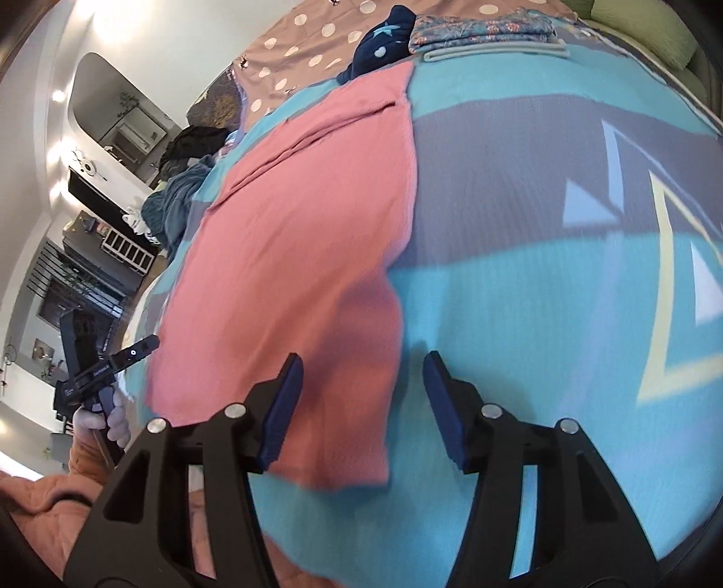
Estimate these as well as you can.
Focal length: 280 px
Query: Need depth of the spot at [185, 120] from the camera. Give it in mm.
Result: about 1474 mm
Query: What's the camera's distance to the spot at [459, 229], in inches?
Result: about 5.6 in
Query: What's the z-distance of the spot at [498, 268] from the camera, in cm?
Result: about 11.9 cm
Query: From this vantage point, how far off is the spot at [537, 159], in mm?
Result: about 135 mm
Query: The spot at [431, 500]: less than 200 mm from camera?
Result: yes
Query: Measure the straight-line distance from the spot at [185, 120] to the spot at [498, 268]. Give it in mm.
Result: about 2289 mm
